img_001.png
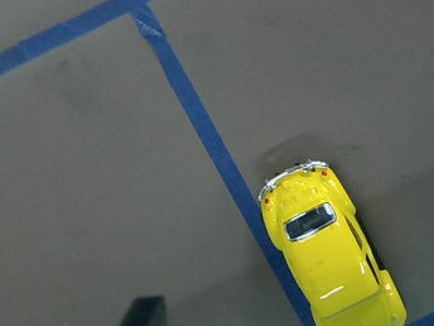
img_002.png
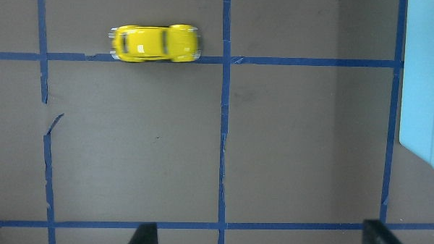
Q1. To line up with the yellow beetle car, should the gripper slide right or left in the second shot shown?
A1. left

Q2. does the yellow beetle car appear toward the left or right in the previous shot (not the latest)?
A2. right

